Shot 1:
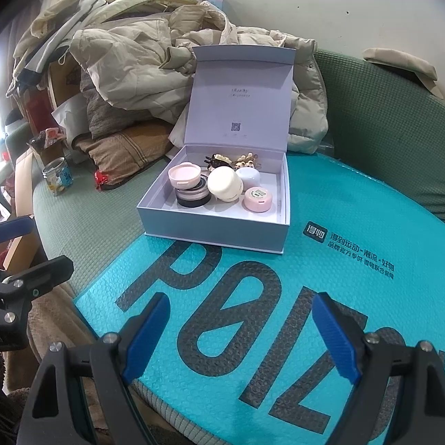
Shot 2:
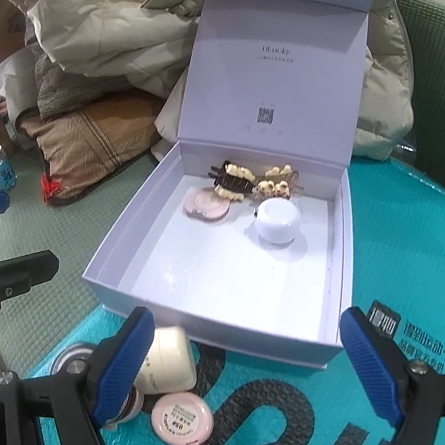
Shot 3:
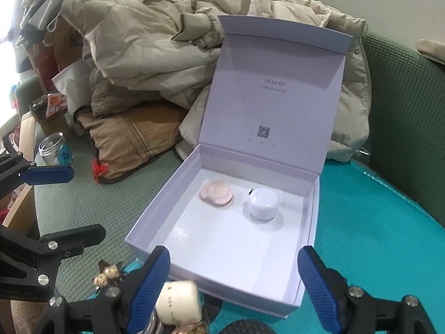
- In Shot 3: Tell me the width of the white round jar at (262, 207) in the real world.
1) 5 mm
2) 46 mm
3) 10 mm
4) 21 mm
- 2)
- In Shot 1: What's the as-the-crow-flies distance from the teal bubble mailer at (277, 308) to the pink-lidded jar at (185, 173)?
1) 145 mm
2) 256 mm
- 2)
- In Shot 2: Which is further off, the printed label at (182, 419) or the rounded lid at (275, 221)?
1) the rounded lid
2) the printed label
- 1)
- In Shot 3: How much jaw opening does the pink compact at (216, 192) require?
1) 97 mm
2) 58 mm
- 2)
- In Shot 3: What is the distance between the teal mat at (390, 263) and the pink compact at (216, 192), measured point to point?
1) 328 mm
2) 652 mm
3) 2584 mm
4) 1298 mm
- 1)
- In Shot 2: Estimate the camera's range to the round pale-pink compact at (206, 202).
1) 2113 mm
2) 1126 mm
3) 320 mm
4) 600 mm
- 3)
